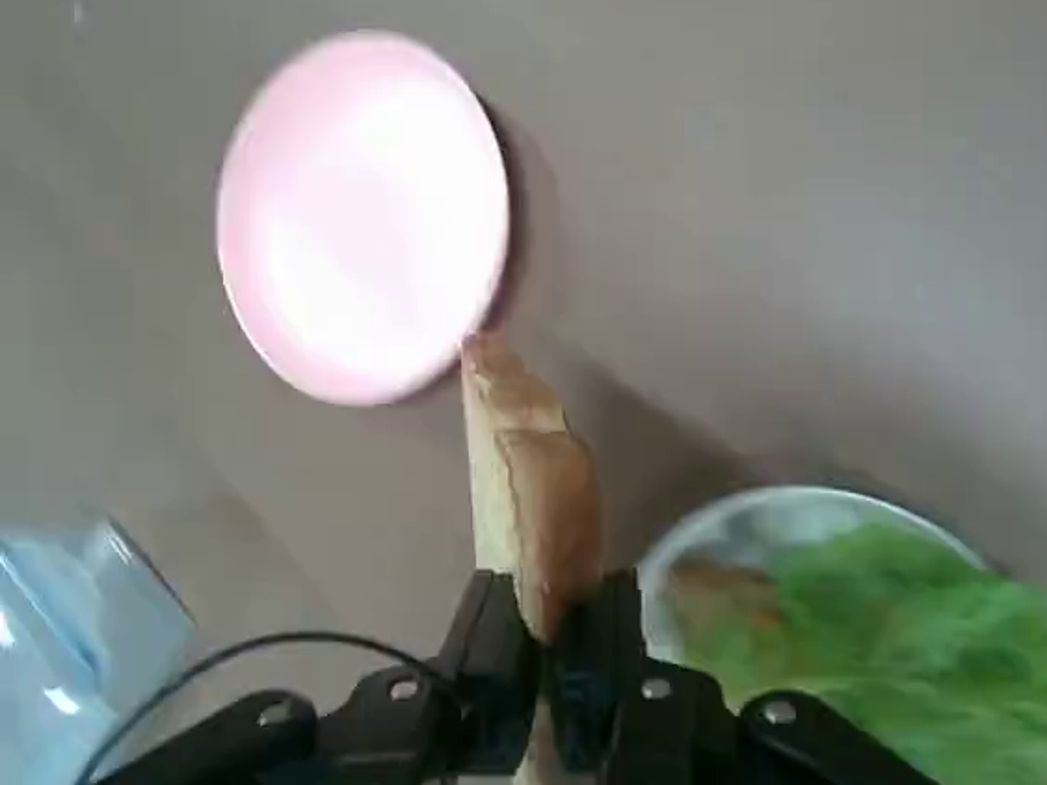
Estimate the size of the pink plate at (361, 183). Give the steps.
Physical size ~ 20.3 cm
Edge pixels: (362, 32), (362, 404)
Apparent size = 404 - 32 = 372 px
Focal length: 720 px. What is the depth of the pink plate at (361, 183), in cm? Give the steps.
Distance = focal length * physical size / apparent size = 720 * 20.3 / 372 = 39.3 cm
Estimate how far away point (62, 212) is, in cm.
53.1
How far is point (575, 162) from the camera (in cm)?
37.1
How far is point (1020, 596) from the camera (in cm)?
27.4
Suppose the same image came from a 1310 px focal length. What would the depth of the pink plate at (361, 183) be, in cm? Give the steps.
Distance = focal length * physical size / apparent size = 1310 * 20.3 / 372 = 71.5 cm
